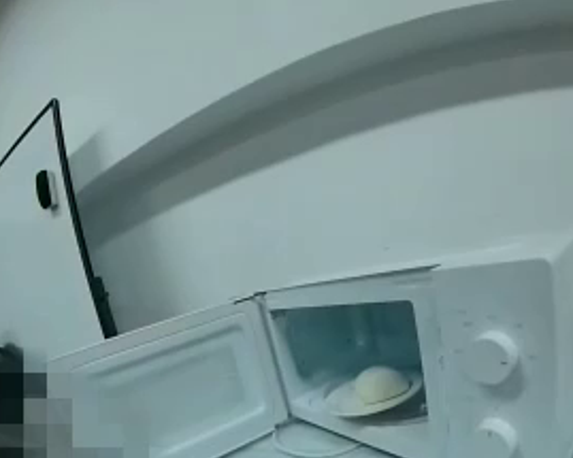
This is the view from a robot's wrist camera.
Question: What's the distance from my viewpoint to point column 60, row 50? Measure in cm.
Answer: 111.9 cm

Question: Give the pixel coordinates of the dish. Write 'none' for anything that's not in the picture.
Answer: column 378, row 393

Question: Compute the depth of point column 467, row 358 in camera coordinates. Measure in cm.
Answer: 22.9 cm

